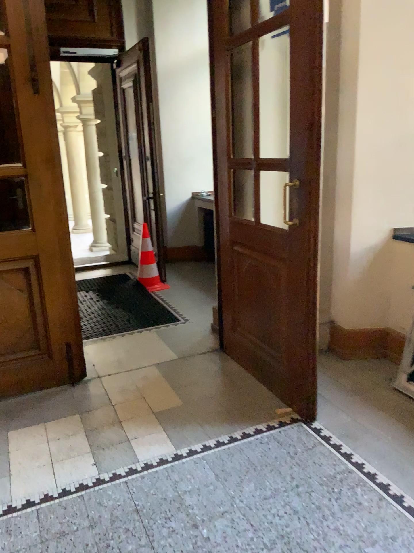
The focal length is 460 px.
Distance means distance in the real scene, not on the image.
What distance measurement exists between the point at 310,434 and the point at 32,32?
266 centimetres

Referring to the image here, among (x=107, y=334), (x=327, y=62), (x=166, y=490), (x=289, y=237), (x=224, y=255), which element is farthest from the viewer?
(x=107, y=334)

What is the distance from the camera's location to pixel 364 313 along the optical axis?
329cm

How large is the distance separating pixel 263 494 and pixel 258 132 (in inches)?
89.4

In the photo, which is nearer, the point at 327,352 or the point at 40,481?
the point at 40,481

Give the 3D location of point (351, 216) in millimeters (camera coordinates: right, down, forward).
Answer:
(990, -370, 3133)

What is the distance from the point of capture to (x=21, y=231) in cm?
278

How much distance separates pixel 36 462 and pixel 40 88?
201cm

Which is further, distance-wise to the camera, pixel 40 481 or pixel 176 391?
pixel 176 391

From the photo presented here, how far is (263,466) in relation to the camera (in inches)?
88.0

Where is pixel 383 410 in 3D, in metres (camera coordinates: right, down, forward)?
(1.02, 0.80, 2.64)

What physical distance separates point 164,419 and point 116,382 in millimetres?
581

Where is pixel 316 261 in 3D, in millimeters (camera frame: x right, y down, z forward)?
(799, -65, 3316)

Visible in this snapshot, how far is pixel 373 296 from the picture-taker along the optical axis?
3.25 meters

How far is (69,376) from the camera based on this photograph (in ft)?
10.1

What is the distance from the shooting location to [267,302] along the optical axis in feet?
9.30

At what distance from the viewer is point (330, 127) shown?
298 centimetres

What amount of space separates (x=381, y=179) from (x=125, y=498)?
2.42 m

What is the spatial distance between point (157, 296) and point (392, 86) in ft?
9.92

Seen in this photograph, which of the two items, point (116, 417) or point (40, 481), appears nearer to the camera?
point (40, 481)

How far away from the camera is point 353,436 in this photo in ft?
7.98

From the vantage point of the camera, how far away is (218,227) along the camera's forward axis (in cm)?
331

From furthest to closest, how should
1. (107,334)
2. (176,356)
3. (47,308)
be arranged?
(107,334)
(176,356)
(47,308)
